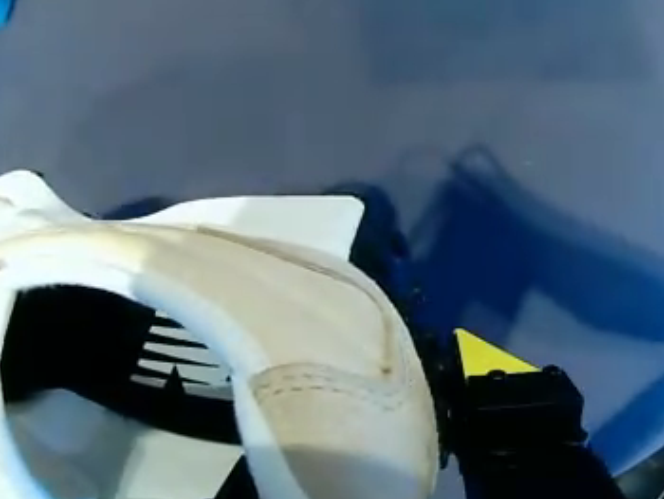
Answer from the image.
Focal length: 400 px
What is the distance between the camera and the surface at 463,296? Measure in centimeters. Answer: It's roughly 33.4 centimeters from the lens.
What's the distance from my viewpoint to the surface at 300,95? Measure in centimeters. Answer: 31.5 centimeters from the camera.
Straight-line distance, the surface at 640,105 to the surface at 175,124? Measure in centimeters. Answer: It comes to 49.1 centimeters.
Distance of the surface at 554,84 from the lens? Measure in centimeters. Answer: It's roughly 32.7 centimeters from the lens.
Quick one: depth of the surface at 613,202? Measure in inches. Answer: That's 13.4 inches.
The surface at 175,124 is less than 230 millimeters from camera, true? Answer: No
